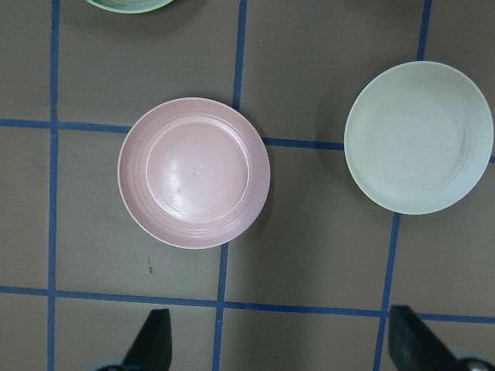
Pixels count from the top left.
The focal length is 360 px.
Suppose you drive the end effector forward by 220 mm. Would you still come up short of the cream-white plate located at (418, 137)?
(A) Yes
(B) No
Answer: A
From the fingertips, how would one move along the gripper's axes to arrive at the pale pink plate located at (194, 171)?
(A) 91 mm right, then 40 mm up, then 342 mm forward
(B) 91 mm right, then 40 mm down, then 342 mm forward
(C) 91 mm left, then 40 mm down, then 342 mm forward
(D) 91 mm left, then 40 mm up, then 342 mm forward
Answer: D
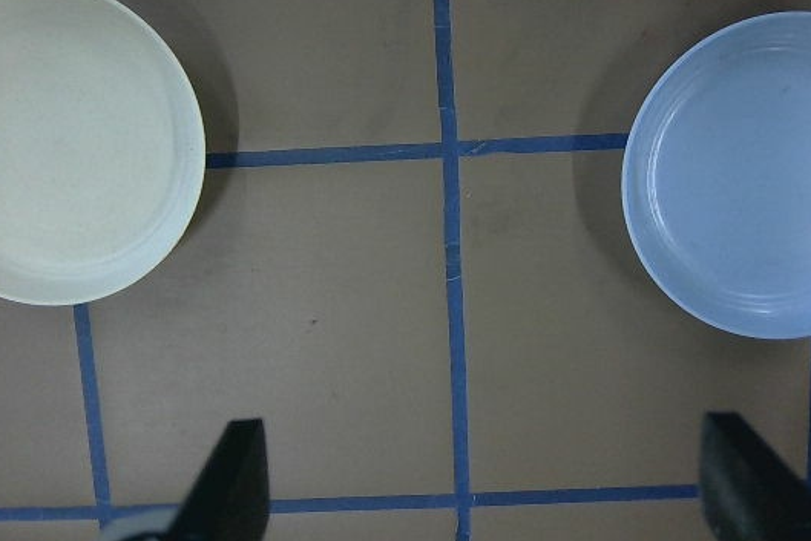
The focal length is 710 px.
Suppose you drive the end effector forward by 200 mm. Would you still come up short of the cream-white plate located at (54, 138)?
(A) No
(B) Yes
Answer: B
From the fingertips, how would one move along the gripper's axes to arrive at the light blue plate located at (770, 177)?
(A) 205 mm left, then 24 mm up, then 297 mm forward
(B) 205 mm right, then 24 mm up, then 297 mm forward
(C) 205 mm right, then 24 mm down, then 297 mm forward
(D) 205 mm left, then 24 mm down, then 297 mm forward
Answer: B
